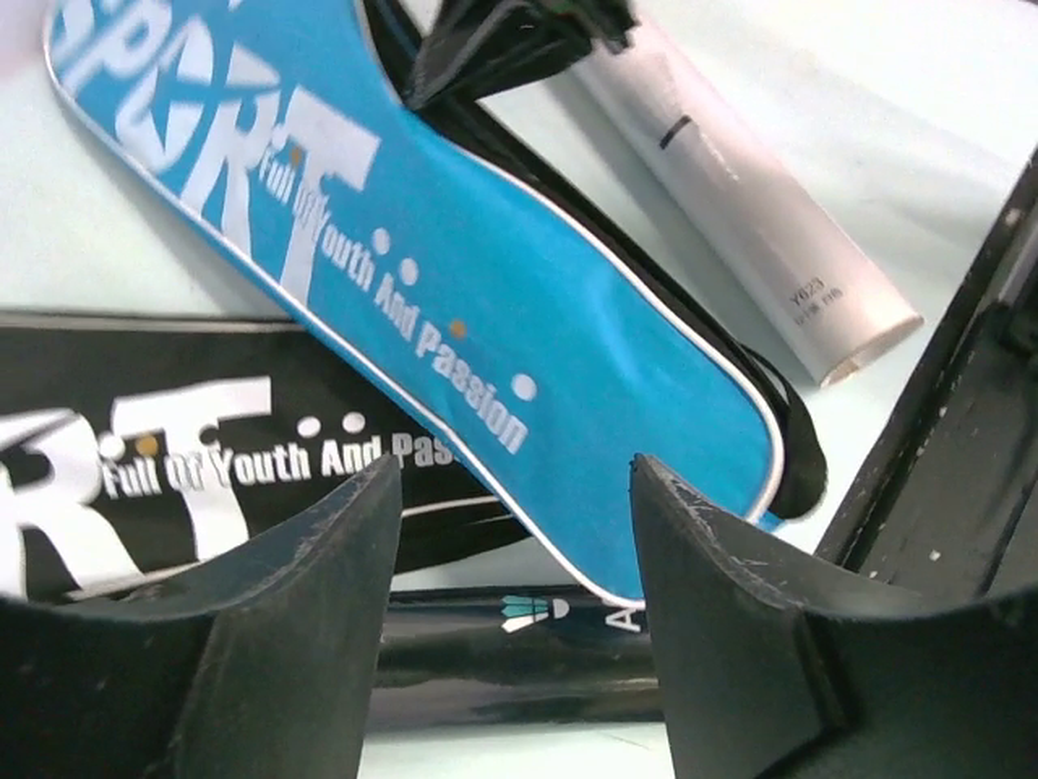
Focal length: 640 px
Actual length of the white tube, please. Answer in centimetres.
roughly 27.7cm
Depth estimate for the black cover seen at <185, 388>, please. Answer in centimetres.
roughly 35.3cm
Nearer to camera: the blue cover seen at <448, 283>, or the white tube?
the blue cover
